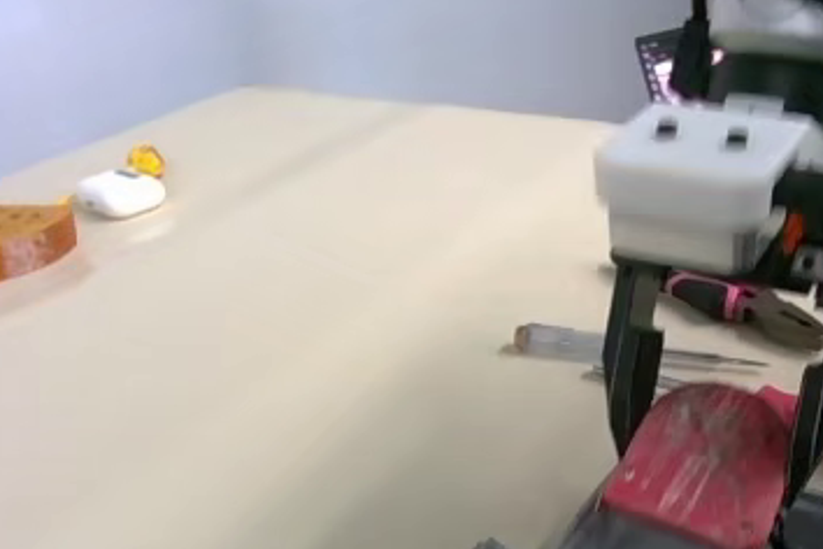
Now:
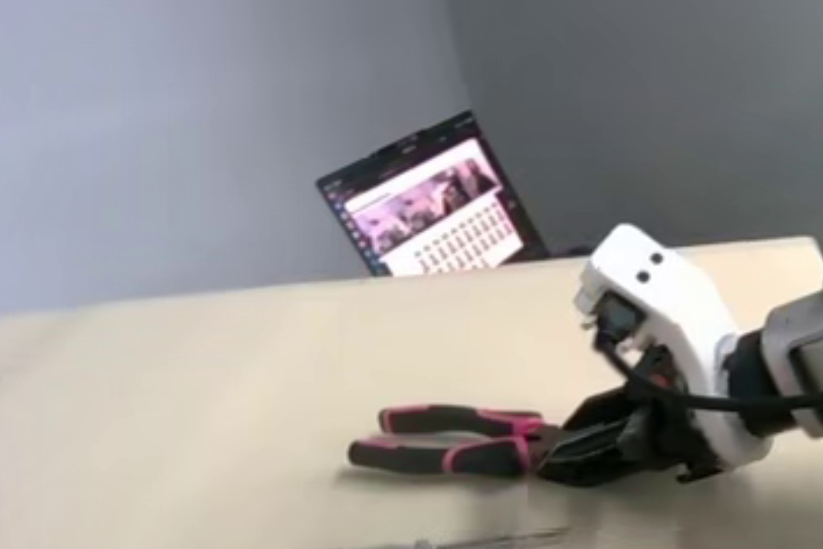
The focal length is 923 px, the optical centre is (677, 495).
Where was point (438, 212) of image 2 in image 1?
hidden
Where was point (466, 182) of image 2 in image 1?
hidden
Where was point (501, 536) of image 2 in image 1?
[711, 354]
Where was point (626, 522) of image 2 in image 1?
hidden
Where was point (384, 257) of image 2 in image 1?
hidden
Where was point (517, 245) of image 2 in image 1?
hidden
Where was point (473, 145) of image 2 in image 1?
hidden
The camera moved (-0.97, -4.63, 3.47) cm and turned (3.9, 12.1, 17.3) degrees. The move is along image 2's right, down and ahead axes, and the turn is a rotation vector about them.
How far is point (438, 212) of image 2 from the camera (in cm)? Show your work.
In image 1: hidden, so can't triangulate
Estimated depth ≈ 99.9 cm
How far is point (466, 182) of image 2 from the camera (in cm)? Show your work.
In image 1: hidden, so can't triangulate
Estimated depth ≈ 103.9 cm
